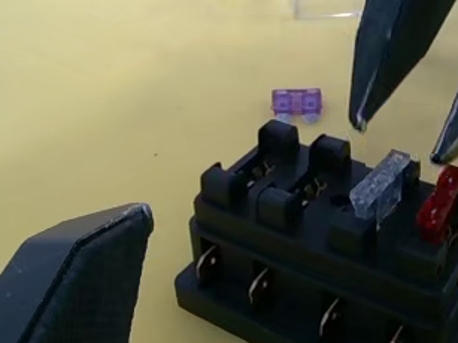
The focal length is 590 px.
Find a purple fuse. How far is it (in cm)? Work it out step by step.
Position in the image: (297, 102)
Endpoints: (272, 105), (321, 105)
Span in pixels = 321 - 272 = 49 px
Actual span ≈ 1.9 cm
Distance from the camera = focal length · actual span / span in pixels = 590 · 1.9 / 49 = 22.9 cm
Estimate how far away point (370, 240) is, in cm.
12.2
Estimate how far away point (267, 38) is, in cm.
28.7
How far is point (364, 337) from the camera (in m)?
0.128
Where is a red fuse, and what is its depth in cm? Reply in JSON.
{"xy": [436, 211], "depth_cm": 11.8}
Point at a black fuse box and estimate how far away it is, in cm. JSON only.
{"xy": [390, 315], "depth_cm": 11.9}
